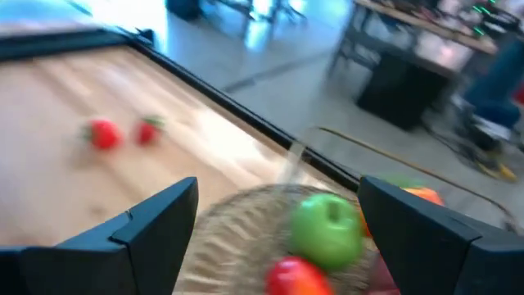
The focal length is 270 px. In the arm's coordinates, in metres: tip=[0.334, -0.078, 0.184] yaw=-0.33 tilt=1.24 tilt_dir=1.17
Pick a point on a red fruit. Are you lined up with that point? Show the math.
Red fruit: pixel (295, 278)
Going straight down, the gripper lands: below the picture
Offset right in the picture ≈ 0.052 m
Offset up in the picture ≈ 0.034 m
Picture right, in the arm's axes = (cos(yaw), sin(yaw)) = (cos(-0.33), sin(-0.33)) = (0.946, -0.324)
Picture up, in the arm's axes = (-sin(yaw), cos(yaw)) = (0.324, 0.946)
Move = offset right × picture right + offset up × picture up = 0.052 × (0.946, -0.324) + 0.034 × (0.324, 0.946) = (0.060, 0.015) m
New position = tip + move = (0.334, -0.078) + (0.060, 0.015) = (0.394, -0.063) m
Distance to move = √(0.060² + 0.015²) = 0.062 m
Lined up (within 0.02 m)? 0.062 ≥ 0.02, so no
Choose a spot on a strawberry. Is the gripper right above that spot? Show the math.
Strawberry: pixel (150, 125)
Going straight down, the gripper lands: below the picture
Offset right in the picture ≈ -0.137 m
Offset up in the picture ≈ 0.239 m
Picture right, in the arm's axes = (cos(yaw), sin(yaw)) = (cos(-0.33), sin(-0.33)) = (0.946, -0.324)
Picture up, in the arm's axes = (-sin(yaw), cos(yaw)) = (0.324, 0.946)
Move = offset right × picture right + offset up × picture up = -0.137 × (0.946, -0.324) + 0.239 × (0.324, 0.946) = (-0.052, 0.270) m
New position = tip + move = (0.334, -0.078) + (-0.052, 0.270) = (0.282, 0.192) m
Distance to move = √((-0.052)² + 0.270²) = 0.275 m
Lined up (within 0.02 m)? 0.275 ≥ 0.02, so no
